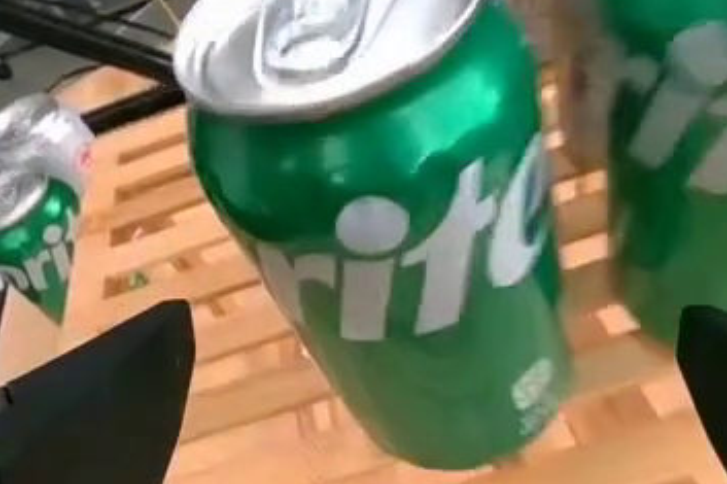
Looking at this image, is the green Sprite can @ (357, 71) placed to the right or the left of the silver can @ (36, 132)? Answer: right
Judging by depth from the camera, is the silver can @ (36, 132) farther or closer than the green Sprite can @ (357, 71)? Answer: farther
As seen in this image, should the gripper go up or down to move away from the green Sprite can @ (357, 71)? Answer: down
